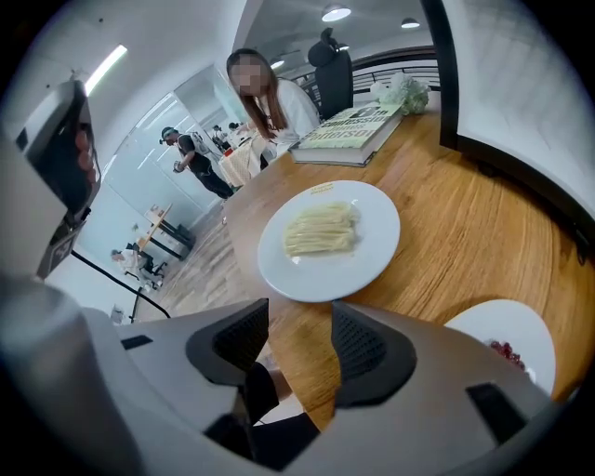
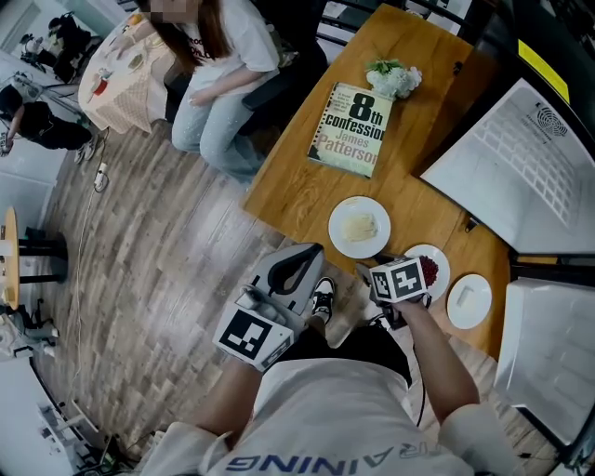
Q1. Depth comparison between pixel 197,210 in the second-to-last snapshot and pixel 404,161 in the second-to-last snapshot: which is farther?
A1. That would be pixel 197,210 in the second-to-last snapshot.

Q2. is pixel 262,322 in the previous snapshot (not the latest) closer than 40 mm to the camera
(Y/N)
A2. N.

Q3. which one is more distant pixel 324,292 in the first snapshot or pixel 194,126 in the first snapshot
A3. The farther one is pixel 194,126 in the first snapshot.

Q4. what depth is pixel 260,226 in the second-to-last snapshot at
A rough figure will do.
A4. Around 223 mm.

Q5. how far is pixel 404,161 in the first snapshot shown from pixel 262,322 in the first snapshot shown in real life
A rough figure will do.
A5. That's roughly 258 mm.

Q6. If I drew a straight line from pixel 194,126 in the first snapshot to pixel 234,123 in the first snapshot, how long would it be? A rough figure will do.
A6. Best guess: 1064 mm.

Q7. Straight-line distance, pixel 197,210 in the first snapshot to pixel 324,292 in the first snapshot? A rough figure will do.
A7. ~3193 mm

